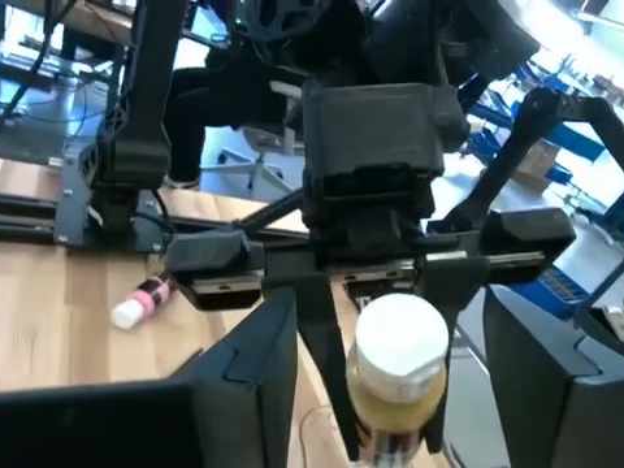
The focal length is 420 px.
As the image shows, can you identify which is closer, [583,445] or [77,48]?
[583,445]

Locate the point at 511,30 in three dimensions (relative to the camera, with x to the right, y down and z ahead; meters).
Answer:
(0.089, -0.091, 0.180)

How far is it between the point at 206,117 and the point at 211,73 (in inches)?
8.58

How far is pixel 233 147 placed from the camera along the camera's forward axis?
9.052 feet

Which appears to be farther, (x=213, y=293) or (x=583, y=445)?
(x=213, y=293)

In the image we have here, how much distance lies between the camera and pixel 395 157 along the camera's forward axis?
145 millimetres

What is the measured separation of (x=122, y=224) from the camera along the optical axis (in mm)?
566

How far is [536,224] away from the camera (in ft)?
0.59

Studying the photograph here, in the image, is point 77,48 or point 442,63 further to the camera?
point 77,48

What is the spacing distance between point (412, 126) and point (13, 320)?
0.46 m

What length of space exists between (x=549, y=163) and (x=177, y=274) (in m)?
5.26

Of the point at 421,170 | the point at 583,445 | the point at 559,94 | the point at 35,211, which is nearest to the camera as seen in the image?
the point at 583,445

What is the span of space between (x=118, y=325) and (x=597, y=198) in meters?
4.97

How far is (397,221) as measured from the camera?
0.18 meters

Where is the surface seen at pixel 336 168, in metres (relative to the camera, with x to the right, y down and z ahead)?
(0.009, -0.023, 0.146)

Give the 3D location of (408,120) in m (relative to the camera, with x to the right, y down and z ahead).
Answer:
(0.035, -0.040, 0.147)

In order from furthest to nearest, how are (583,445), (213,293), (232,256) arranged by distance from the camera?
(213,293) → (232,256) → (583,445)

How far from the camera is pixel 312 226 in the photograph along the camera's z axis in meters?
0.20

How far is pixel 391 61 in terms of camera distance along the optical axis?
0.20 metres

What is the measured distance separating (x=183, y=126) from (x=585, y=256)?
3411mm

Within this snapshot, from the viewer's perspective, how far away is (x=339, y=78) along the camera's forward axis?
0.23m

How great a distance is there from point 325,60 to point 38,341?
395 millimetres

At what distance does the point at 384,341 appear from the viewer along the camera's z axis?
11.7 centimetres
